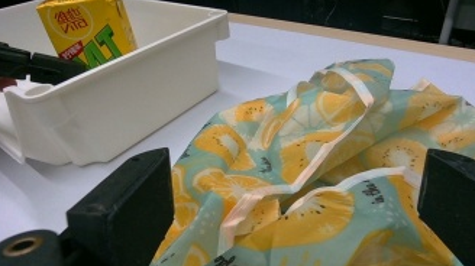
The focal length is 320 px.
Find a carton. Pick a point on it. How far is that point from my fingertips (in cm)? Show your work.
Where the fingertips would meet: at (292, 162), depth ~ 11.2 cm
Carton: at (87, 20), depth ~ 28.3 cm
Ahead = object depth - fingertip depth = 28.3 - 11.2 = 17.1 cm
Right of the fingertips ~ -17.1 cm
Down from the fingertips ~ -11.8 cm
Straight-line distance = sqrt(ahead**2 + right**2 + down**2) = sqrt(17.1**2 + (-17.1)**2 + (-11.8)**2) = 26.9 cm
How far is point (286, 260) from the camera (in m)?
0.089
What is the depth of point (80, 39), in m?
0.290
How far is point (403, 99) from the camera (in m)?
0.209
